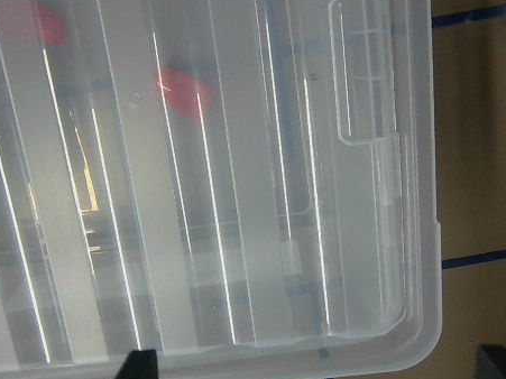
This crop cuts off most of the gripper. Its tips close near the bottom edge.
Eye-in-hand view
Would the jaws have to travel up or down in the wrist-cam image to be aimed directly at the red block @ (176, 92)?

Up.

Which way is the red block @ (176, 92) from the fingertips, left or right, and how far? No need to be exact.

Left by 88mm.

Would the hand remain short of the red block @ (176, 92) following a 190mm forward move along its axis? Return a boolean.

True

